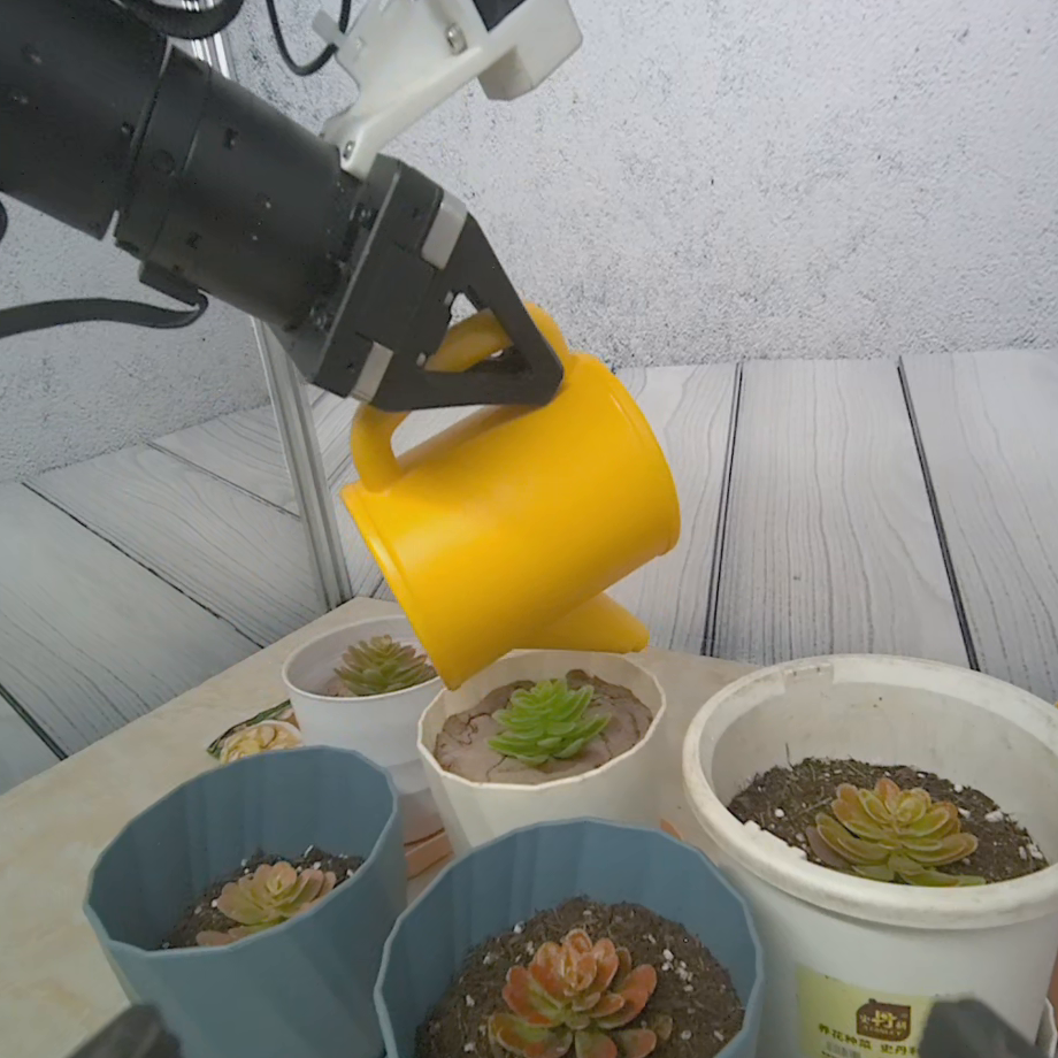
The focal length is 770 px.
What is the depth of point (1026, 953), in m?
0.270
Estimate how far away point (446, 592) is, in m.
0.298
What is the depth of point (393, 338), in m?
0.246
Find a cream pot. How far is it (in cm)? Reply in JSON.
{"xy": [545, 796], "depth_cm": 35.7}
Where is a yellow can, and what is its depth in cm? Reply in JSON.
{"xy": [516, 520], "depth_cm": 30.3}
